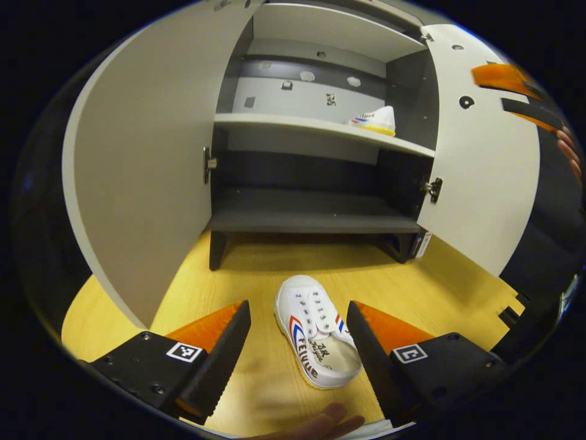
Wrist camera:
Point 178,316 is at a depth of 234 mm.
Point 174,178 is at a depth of 162 mm.
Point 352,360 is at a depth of 158 mm.
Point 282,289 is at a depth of 287 mm.
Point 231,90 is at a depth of 390 mm.
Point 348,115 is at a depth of 534 mm.
